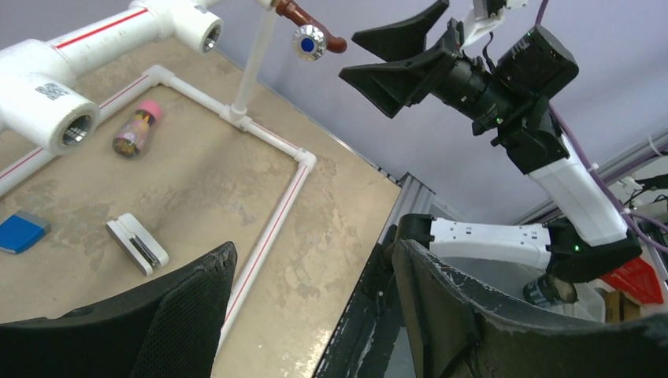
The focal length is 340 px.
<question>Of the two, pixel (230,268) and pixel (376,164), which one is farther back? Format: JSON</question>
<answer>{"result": "pixel (376,164)"}</answer>
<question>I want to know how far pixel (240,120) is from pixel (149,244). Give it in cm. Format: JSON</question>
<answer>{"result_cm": 34.4}</answer>
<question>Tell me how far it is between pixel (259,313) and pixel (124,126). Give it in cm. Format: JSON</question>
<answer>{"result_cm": 40.6}</answer>
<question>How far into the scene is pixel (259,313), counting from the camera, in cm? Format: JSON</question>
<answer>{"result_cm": 56.1}</answer>
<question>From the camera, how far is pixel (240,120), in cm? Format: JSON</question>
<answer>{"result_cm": 75.0}</answer>
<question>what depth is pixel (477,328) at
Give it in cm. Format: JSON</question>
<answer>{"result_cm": 7.5}</answer>
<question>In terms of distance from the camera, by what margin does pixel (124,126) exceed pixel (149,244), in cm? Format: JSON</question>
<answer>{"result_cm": 8.1}</answer>
